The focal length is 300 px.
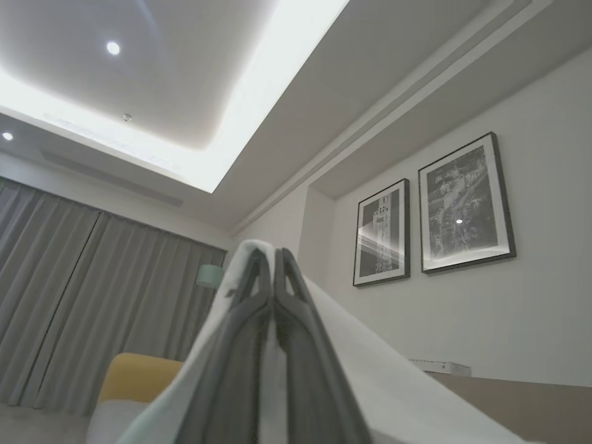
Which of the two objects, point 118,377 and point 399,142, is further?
point 118,377

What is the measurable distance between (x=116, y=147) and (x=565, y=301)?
3.426 metres

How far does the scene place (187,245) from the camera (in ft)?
12.287

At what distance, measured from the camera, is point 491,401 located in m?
0.850

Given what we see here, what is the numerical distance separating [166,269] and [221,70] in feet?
7.853

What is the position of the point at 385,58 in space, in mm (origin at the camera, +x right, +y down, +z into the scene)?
(485, -888, 1704)

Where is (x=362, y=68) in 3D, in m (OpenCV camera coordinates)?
(0.373, -0.871, 1.771)

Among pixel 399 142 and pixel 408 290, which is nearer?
pixel 408 290

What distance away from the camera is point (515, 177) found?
4.371 feet

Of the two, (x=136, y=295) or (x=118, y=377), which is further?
(x=136, y=295)

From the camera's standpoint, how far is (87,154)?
2.934 metres

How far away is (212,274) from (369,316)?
6.501 ft

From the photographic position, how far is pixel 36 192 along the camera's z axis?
300.6 centimetres

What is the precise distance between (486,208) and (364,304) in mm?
828

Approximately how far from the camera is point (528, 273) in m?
1.146

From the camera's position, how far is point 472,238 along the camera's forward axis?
4.503 ft

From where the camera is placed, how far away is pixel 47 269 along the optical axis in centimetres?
284.6
